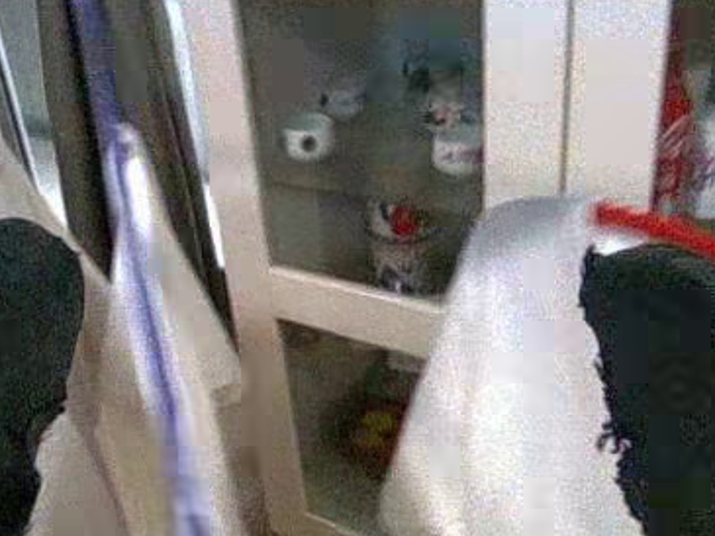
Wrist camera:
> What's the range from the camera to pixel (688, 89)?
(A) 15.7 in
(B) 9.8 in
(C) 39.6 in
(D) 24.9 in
D
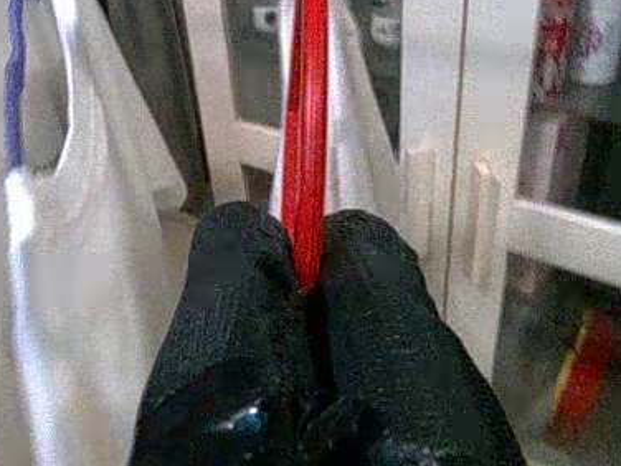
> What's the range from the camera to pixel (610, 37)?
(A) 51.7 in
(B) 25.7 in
B
